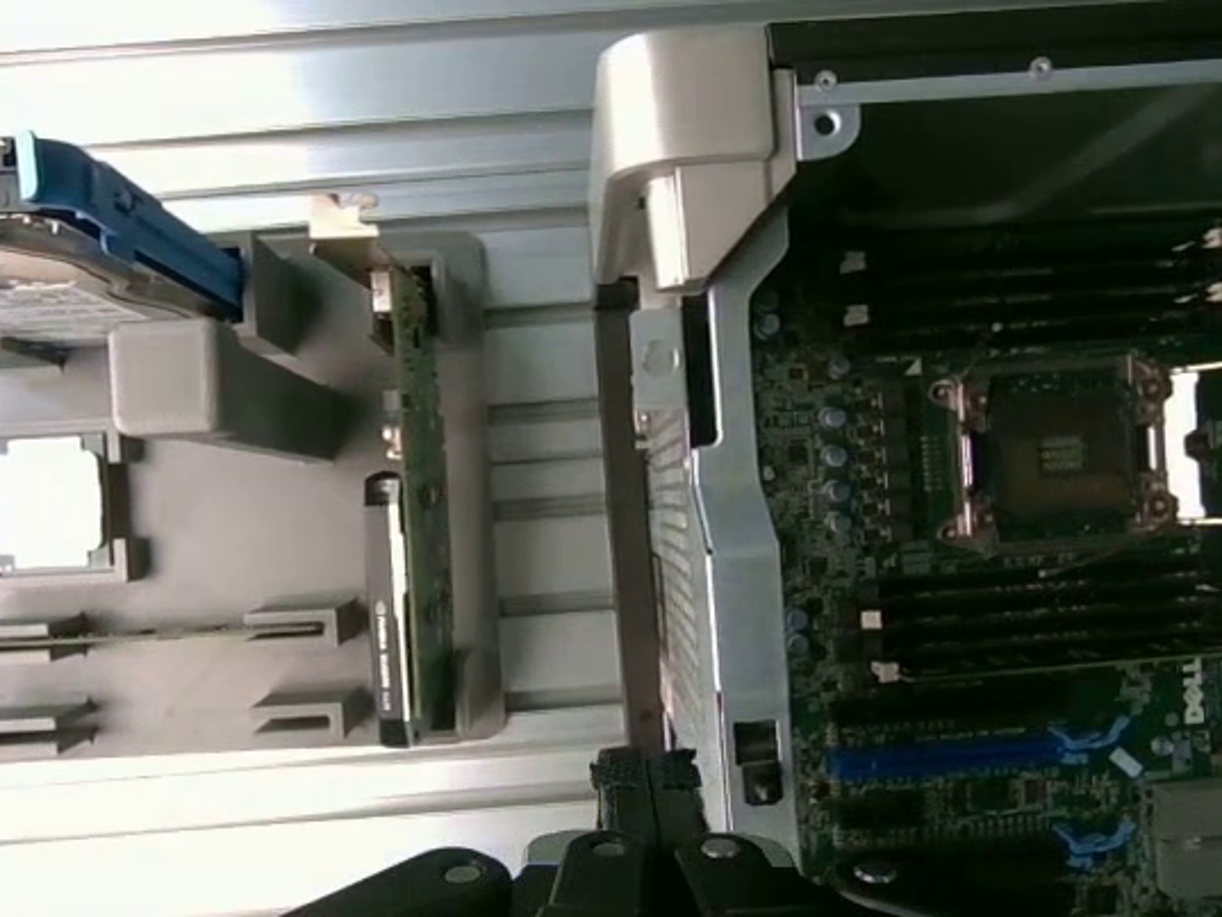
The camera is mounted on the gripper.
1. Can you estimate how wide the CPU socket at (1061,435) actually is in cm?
8.3 centimeters
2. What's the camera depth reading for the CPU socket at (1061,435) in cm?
35.4 centimeters
